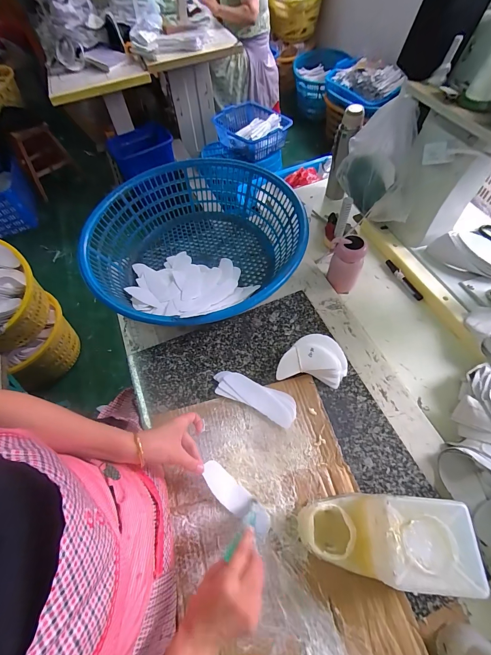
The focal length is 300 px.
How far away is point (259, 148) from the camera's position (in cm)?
179.7

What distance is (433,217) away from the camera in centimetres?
74.4

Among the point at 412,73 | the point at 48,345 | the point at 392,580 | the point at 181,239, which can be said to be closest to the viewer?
the point at 392,580

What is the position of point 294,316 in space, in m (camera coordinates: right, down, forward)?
(0.113, -0.024, 0.699)

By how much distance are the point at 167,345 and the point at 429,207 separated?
70.0cm

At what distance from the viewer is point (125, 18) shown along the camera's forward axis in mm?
1498

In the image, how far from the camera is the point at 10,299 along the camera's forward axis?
41.59 inches

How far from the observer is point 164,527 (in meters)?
0.430

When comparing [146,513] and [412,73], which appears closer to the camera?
[146,513]

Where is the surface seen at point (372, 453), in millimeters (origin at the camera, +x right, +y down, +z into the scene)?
(231, 233, 544)

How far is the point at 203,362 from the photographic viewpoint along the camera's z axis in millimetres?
646

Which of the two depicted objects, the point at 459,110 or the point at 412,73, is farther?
the point at 412,73

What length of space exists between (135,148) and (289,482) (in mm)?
1943

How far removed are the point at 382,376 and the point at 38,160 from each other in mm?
2454

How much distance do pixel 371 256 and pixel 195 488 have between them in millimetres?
712

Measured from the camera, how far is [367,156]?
77.3 centimetres

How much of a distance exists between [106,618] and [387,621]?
407 millimetres

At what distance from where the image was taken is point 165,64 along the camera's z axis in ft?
4.908

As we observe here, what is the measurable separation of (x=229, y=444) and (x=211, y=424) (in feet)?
0.168

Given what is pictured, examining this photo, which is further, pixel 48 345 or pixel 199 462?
pixel 48 345

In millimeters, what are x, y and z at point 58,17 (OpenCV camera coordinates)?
(-848, -1397, 1364)

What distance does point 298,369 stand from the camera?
588 mm

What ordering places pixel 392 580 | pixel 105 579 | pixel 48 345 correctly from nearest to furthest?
pixel 105 579, pixel 392 580, pixel 48 345
